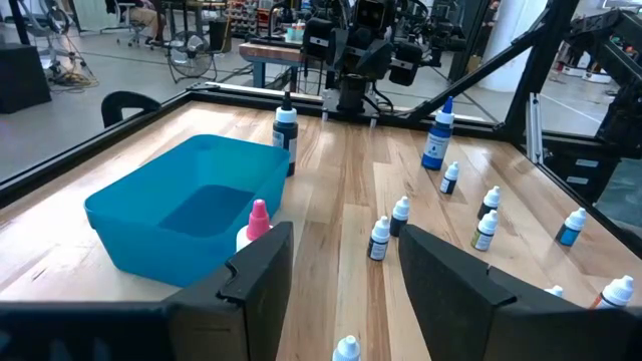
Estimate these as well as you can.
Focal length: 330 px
How far do I need to slide sideways to line up with the teal box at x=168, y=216 in millimetres?

185 millimetres left

Do I correct left or right to get aligned with the red cap?

left

